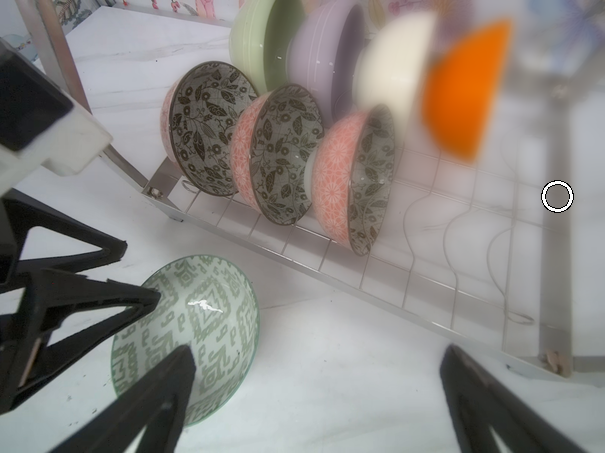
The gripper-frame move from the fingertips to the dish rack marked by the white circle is 22cm to the right, 0cm up and 14cm forward.
